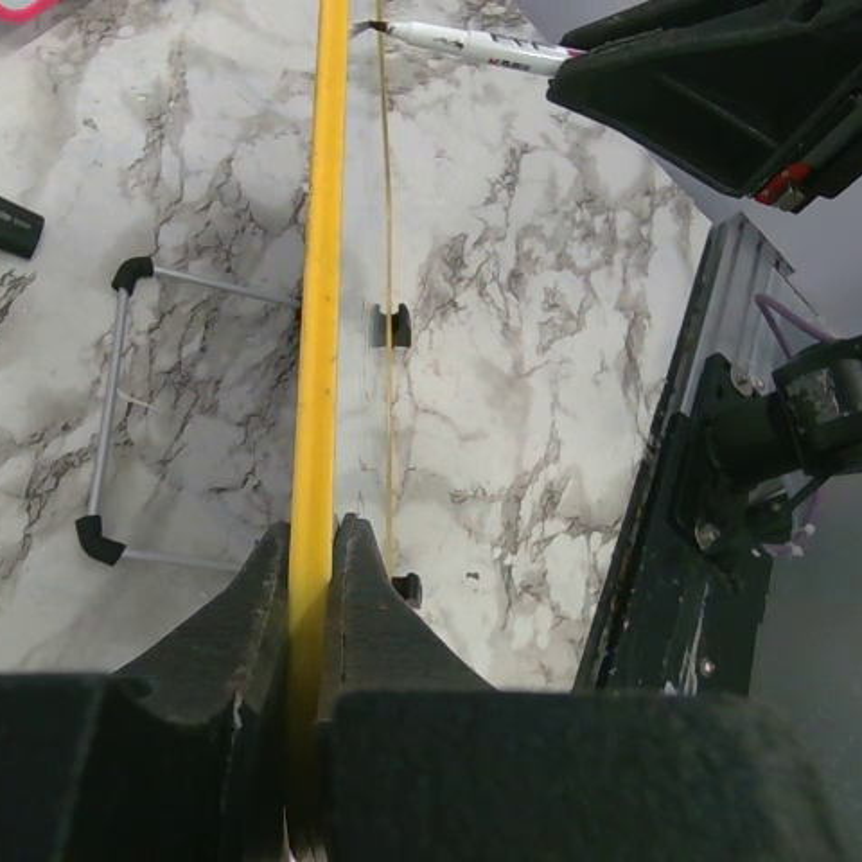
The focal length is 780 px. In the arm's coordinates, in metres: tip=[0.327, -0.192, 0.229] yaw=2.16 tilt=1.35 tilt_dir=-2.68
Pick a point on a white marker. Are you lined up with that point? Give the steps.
White marker: at (476, 45)
Spot straight below the gripper: (73, 681)
Gap right in the picture ≈ 0.065 m
Gap up in the picture ≈ 0.195 m
Picture right, in the arm's axes = (cos(yaw), sin(yaw)) = (cos(2.16), sin(2.16)) = (-0.556, 0.831)
Picture up, in the arm's axes = (-sin(yaw), cos(yaw)) = (-0.831, -0.556)
Move = gap right × picture right + gap up × picture up = 0.065 × (-0.556, 0.831) + 0.195 × (-0.831, -0.556) = (-0.198, -0.054) m
Target = tip + move = (0.327, -0.192) + (-0.198, -0.054) = (0.129, -0.246) m
Distance to move = √((-0.198)² + (-0.054)²) = 0.205 m
Lined up (within 0.02 m)? 0.205 ≥ 0.02, so no
